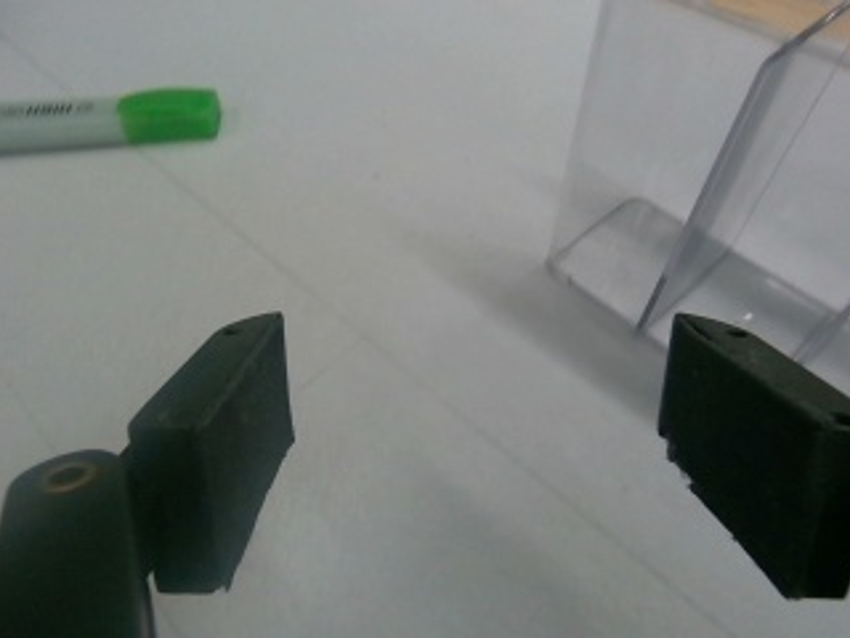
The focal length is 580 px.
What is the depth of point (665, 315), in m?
0.20
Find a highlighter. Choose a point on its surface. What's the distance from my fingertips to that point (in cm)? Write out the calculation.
Where the fingertips would meet: at (469, 352), depth ≈ 11.2 cm
Highlighter: at (81, 120), depth ≈ 25.3 cm
Ahead = object depth - fingertip depth = 25.3 - 11.2 = 14.1 cm
Right of the fingertips ≈ -16.0 cm
Down from the fingertips ≈ -9.4 cm
Total distance = sqrt(ahead^2 + right^2 + down^2) = sqrt(14.1^2 + (-16.0)^2 + (-9.4)^2) = 23.3 cm
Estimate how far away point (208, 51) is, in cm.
31.5
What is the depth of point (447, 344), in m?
0.20
